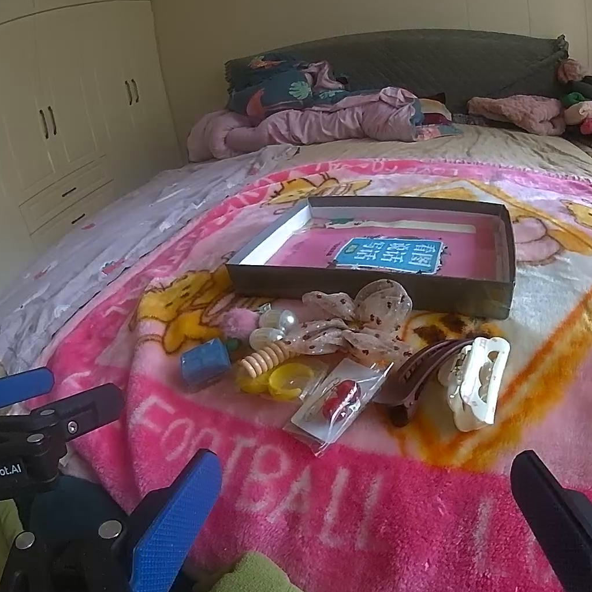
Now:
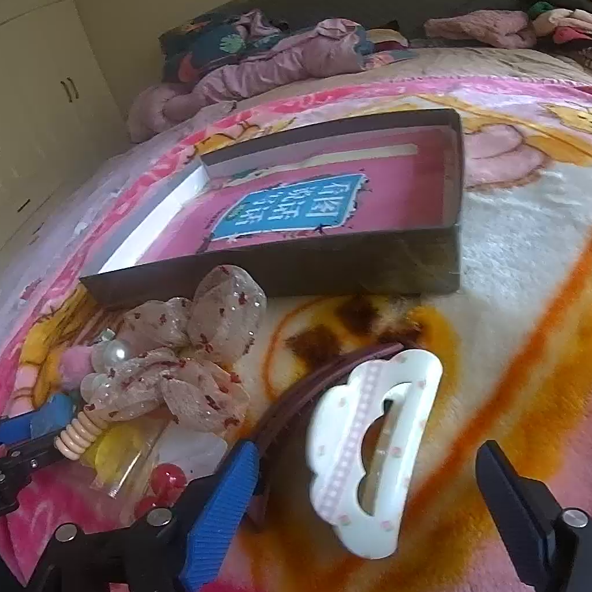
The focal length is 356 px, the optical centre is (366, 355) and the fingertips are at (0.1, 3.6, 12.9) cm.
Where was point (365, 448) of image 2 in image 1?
[480, 375]
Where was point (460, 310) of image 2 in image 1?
[509, 327]
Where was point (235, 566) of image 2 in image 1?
[387, 444]
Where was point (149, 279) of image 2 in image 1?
[287, 278]
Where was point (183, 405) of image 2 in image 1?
[370, 346]
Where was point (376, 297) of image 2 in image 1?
[462, 316]
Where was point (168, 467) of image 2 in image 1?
[351, 382]
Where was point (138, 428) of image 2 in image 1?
[311, 364]
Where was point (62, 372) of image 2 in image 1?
[231, 323]
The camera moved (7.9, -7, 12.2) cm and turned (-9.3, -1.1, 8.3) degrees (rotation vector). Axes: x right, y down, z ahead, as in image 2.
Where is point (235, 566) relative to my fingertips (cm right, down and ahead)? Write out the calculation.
Match in image 1: (387, 444)
Lens distortion: too large to triangulate
Estimated depth ≈ 12.1 cm
Right of the camera ≈ -5.4 cm
Down from the camera ≈ 8.8 cm
From the fingertips = (right, down, depth) − fingertips = (-5.4, 8.8, 12.1) − (0.1, 3.6, 12.9) = (-5.5, 5.2, -0.8) cm
If I closed now, would that point be between the fingertips? no
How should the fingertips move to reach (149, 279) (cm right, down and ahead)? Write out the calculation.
Match in image 1: (287, 278)
Lens distortion: too large to triangulate
Estimated depth ≈ 20.5 cm
Right of the camera ≈ -14.7 cm
Down from the camera ≈ -5.2 cm
From the fingertips = (right, down, depth) − fingertips = (-14.7, -5.2, 20.5) − (0.1, 3.6, 12.9) = (-14.8, -8.8, 7.6) cm
If I closed now, would that point be between the fingertips? no
